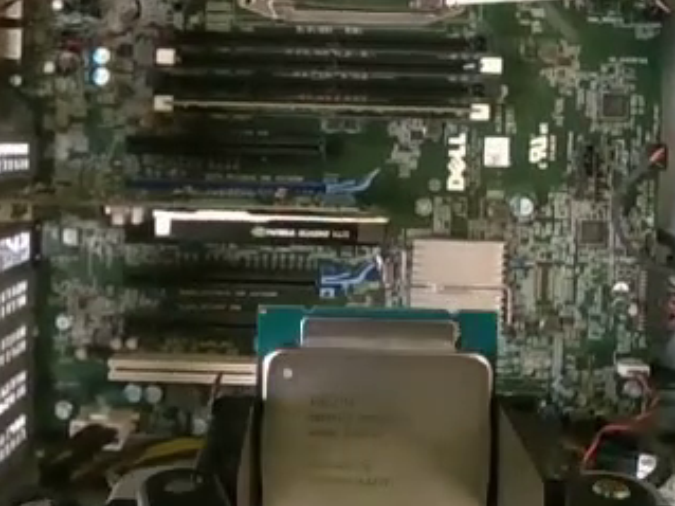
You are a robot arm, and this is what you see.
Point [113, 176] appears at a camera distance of 38.2 cm.
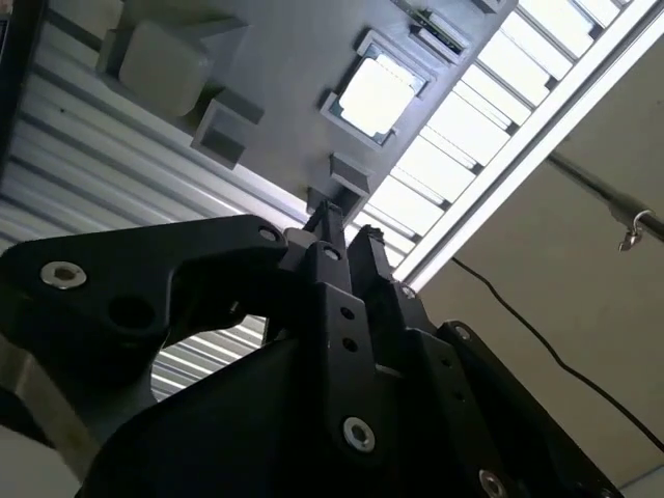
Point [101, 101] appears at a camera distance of 30.4 cm.
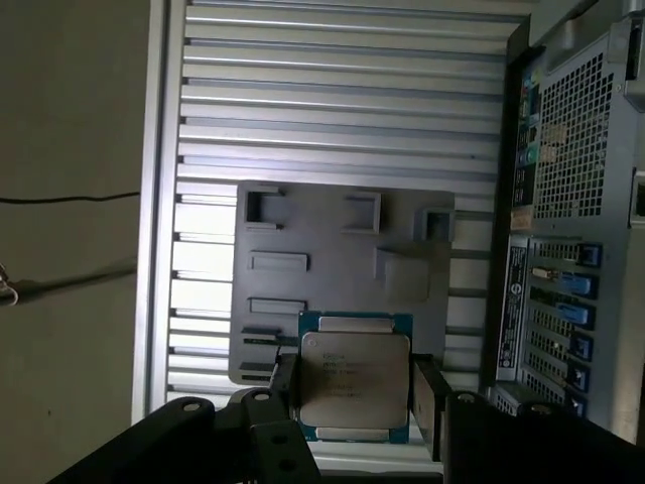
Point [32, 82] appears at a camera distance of 123.3 cm.
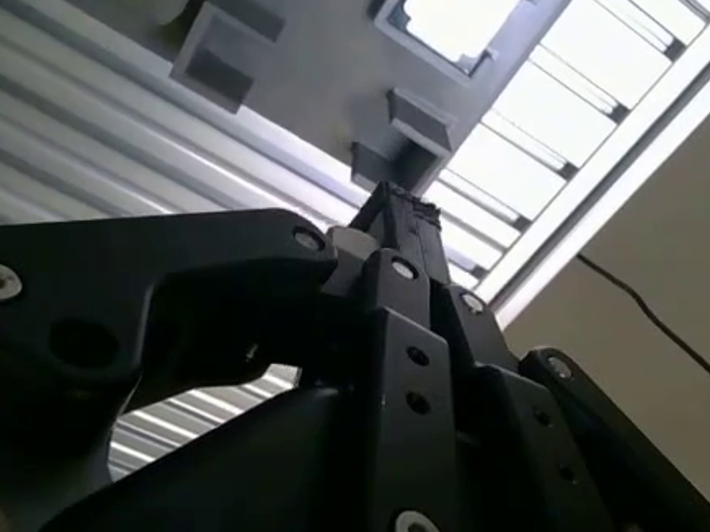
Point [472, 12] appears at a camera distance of 28.3 cm.
